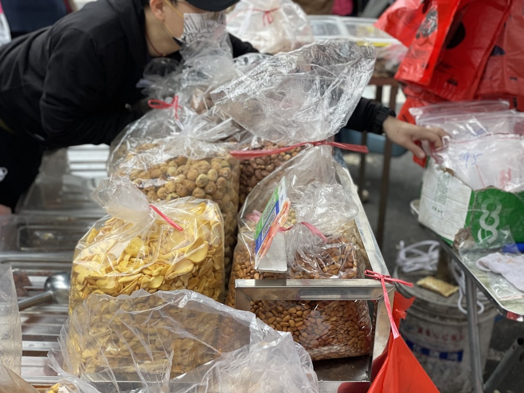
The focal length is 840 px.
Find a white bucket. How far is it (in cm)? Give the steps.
Position in the image: (443, 338)
Edges: (404, 276), (470, 392)
Size in pixels = √((470 - 404)² + (392 - 276)²) = 133 px
Actual size ≈ 37.7 cm
Distance = focal length · actual size / size in pixels = 840 · 37.7 / 133 = 238.1 cm
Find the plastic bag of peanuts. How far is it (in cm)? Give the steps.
Position in the image: (310, 257)
Edges: (292, 158), (325, 357)
Size in pixels = √((325 - 292)² + (357 - 158)²) = 202 px
Actual size ≈ 37.3 cm
Distance = focal length · actual size / size in pixels = 840 · 37.3 / 202 = 155.1 cm
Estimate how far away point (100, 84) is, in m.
2.000
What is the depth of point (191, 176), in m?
1.701
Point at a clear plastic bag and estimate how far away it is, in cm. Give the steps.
Position in the image: (299, 91)
Edges: (229, 116), (372, 67)
Size in pixels = √((372 - 229)² + (116 - 67)²) = 151 px
Actual size ≈ 31.5 cm
Distance = focal length · actual size / size in pixels = 840 · 31.5 / 151 = 175.2 cm
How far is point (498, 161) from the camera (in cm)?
180.6
